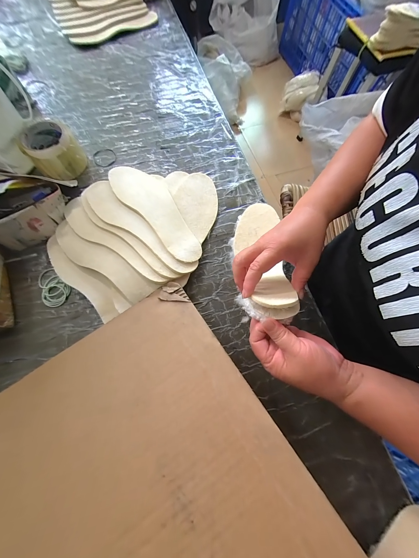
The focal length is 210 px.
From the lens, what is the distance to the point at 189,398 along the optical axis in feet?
0.83

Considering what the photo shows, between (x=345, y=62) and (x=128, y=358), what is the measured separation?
2.12 meters

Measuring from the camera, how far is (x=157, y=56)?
1.966ft

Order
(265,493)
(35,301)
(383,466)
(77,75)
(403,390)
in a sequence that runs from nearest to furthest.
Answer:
1. (265,493)
2. (403,390)
3. (383,466)
4. (35,301)
5. (77,75)

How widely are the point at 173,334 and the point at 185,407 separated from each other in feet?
0.31

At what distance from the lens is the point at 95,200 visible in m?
0.41

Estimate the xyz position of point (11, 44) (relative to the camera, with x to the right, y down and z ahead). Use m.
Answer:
(-0.572, -0.681, 0.599)

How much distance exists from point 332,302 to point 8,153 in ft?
2.40

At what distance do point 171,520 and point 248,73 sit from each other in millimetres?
2427

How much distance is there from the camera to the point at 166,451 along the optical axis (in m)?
0.23

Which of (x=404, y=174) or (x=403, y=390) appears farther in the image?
(x=403, y=390)

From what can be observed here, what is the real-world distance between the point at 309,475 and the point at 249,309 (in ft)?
0.57

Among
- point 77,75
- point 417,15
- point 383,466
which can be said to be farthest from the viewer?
point 417,15

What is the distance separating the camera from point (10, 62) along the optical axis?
1.811 ft

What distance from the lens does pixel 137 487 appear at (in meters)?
0.22

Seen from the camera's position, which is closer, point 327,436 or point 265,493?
point 265,493

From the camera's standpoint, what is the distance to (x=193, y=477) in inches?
8.45

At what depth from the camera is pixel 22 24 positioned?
0.62 meters

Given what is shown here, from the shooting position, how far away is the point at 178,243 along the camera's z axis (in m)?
0.38

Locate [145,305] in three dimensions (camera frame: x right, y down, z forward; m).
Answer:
(-0.107, 0.044, 0.344)

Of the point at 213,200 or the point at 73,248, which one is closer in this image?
the point at 73,248

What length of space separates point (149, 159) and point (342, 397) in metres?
0.57

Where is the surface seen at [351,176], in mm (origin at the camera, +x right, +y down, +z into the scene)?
(190, -138, 277)
